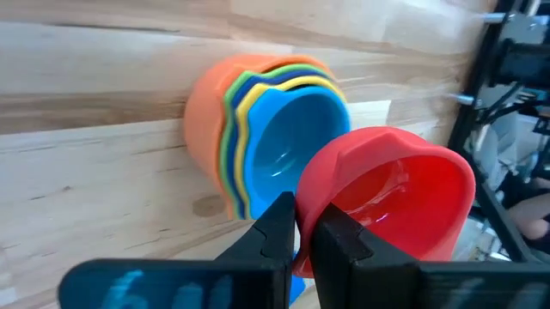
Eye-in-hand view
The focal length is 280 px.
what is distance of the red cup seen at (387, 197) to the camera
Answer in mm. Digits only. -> 125
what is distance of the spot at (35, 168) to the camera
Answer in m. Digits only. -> 0.127
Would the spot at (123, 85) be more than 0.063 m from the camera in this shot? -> Yes.
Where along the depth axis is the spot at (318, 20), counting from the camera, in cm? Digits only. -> 19.5
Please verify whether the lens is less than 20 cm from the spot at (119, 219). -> Yes.
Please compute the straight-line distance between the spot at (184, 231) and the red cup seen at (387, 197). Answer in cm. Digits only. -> 13.5
